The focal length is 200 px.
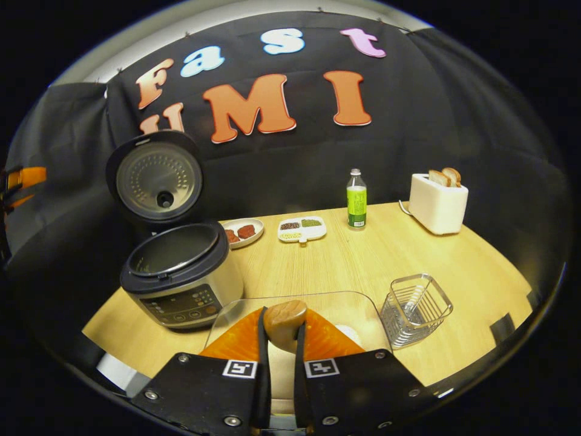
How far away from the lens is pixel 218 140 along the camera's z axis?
2.362 ft

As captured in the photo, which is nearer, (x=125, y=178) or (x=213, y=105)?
(x=125, y=178)

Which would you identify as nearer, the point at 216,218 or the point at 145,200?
the point at 145,200

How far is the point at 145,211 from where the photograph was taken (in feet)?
1.177

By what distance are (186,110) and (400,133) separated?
944 mm

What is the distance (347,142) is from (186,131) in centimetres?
70.0

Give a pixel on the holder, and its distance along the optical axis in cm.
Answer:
[416,309], 26.5 cm

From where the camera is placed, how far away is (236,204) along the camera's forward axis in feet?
2.842

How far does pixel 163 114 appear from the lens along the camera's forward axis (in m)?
0.644

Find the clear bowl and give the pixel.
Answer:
(311,300)

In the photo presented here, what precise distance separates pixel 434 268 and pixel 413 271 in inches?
2.44

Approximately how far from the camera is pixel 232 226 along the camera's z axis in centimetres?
76.4

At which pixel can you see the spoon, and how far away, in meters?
(285,321), 0.102 meters

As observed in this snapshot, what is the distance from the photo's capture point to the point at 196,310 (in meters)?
0.260

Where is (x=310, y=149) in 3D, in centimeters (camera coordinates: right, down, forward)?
(8.4, -31.2, 73.0)

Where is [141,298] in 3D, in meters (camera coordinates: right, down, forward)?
(-0.233, 0.144, 0.213)

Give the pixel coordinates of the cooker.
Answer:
(180, 272)

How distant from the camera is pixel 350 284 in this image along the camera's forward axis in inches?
14.73

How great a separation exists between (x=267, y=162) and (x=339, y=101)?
0.425m

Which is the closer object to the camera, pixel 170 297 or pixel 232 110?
pixel 170 297

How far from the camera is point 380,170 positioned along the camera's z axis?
0.748m
